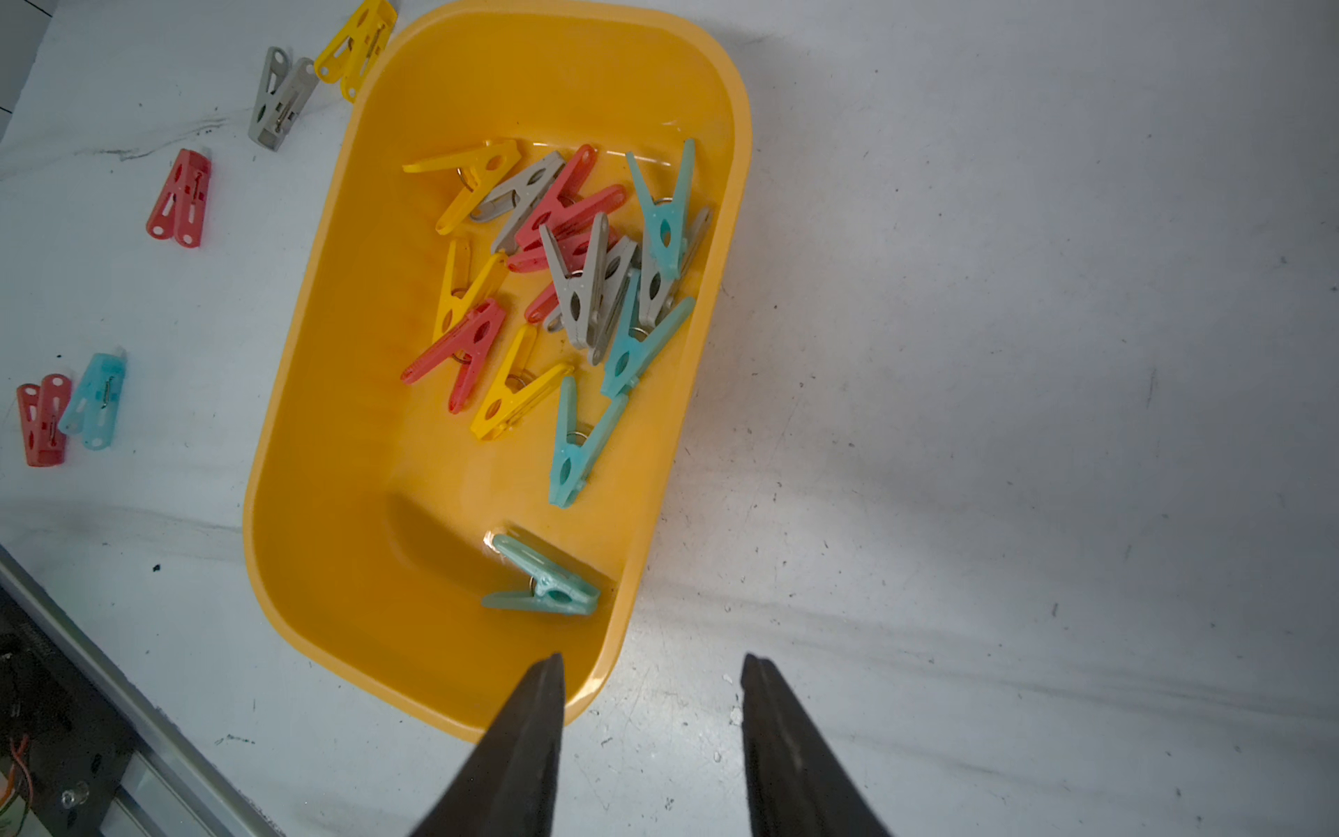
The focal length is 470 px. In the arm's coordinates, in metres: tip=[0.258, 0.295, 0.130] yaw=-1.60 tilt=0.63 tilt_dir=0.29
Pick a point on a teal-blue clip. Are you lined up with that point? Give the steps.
Teal-blue clip: at (560, 591)
Spot straight below the gripper: (715, 577)
Gap right in the picture ≈ -0.070 m
Gap up in the picture ≈ -0.007 m
Picture right, in the arm's axes = (cos(yaw), sin(yaw)) = (cos(-1.60), sin(-1.60)) = (-0.029, -1.000)
Picture up, in the arm's axes = (-sin(yaw), cos(yaw)) = (1.000, -0.029)
Move = gap right * picture right + gap up * picture up = -0.070 * (-0.029, -1.000) + (-0.007) * (1.000, -0.029) = (-0.005, 0.070) m
Goal = tip + move = (0.258, 0.295) + (-0.005, 0.070) = (0.253, 0.365) m
Length of the move = sqrt((-0.005)^2 + 0.070^2) = 0.070 m
Lined up (within 0.02 m)? 0.070 >= 0.02, so no
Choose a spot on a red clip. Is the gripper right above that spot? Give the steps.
Red clip: at (178, 210)
Spot straight below the gripper: (715, 577)
Gap right in the picture ≈ -0.340 m
Gap up in the picture ≈ 0.196 m
Picture right, in the arm's axes = (cos(yaw), sin(yaw)) = (cos(-1.60), sin(-1.60)) = (-0.029, -1.000)
Picture up, in the arm's axes = (-sin(yaw), cos(yaw)) = (1.000, -0.029)
Move = gap right * picture right + gap up * picture up = -0.340 * (-0.029, -1.000) + 0.196 * (1.000, -0.029) = (0.206, 0.334) m
Goal = tip + move = (0.258, 0.295) + (0.206, 0.334) = (0.464, 0.629) m
Length of the move = sqrt(0.206^2 + 0.334^2) = 0.392 m
Lined up (within 0.02 m)? 0.392 >= 0.02, so no
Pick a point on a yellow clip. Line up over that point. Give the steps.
Yellow clip: at (481, 164)
Spot straight below the gripper: (715, 577)
Gap right in the picture ≈ -0.110 m
Gap up in the picture ≈ 0.182 m
Picture right, in the arm's axes = (cos(yaw), sin(yaw)) = (cos(-1.60), sin(-1.60)) = (-0.029, -1.000)
Picture up, in the arm's axes = (-sin(yaw), cos(yaw)) = (1.000, -0.029)
Move = gap right * picture right + gap up * picture up = -0.110 * (-0.029, -1.000) + 0.182 * (1.000, -0.029) = (0.185, 0.105) m
Goal = tip + move = (0.258, 0.295) + (0.185, 0.105) = (0.443, 0.400) m
Length of the move = sqrt(0.185^2 + 0.105^2) = 0.213 m
Already lined up (within 0.02 m)? 0.213 >= 0.02, so no
